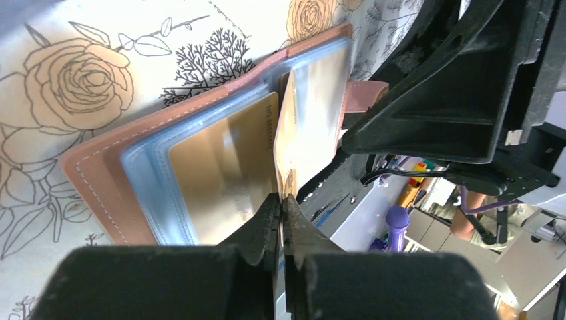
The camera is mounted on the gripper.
> Is the gold card near <223, 166> right of the gripper or left of it?
left
> In this picture, the wallet near <173, 177> is left of the gripper or right?
left
> How far does the gold card near <223, 166> lie from the point of view of this shot (inches)?
5.1
